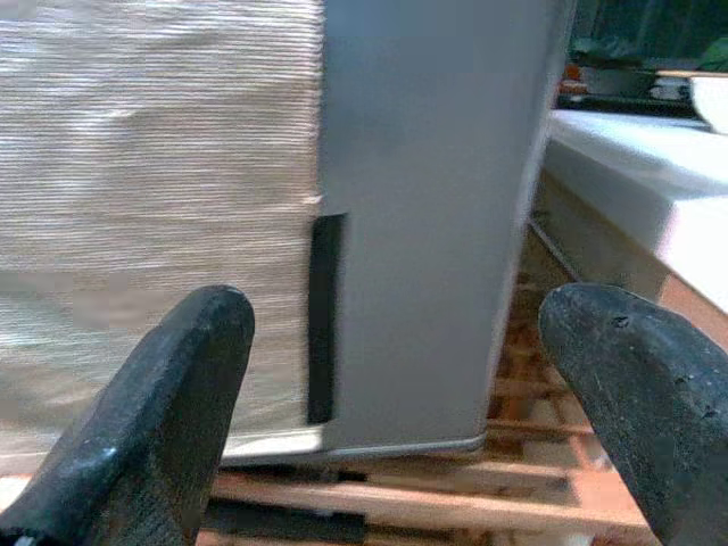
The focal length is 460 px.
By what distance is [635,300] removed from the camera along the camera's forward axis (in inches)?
3.17

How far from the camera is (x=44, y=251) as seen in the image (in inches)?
6.70

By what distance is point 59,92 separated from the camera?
14.7 cm

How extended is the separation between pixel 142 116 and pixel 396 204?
0.10 metres

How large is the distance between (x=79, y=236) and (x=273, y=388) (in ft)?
0.35

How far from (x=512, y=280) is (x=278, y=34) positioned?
0.14m

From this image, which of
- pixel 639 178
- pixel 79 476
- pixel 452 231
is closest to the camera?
pixel 79 476

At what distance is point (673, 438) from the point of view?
65 millimetres

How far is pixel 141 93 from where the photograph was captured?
0.487 feet

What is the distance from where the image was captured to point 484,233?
20.3 centimetres

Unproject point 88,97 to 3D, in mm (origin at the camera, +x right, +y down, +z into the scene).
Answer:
(-88, -54, 147)

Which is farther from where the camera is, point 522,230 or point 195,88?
point 522,230

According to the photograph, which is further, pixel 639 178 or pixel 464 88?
pixel 639 178

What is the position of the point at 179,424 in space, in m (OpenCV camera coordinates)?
(-0.026, 0.022, 0.064)

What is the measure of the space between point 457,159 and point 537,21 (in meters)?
0.06

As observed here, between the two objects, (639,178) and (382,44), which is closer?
(382,44)

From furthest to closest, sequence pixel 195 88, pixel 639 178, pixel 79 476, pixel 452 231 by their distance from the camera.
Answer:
pixel 639 178 > pixel 452 231 > pixel 195 88 > pixel 79 476

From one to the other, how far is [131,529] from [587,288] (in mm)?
85

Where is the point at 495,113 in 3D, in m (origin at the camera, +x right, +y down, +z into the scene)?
(0.051, -0.059, 0.178)

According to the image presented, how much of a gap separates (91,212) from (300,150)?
7.8 cm

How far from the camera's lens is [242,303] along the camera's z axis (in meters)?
0.10

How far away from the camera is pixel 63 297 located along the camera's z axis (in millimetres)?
180

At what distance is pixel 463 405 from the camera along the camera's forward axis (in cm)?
25.1
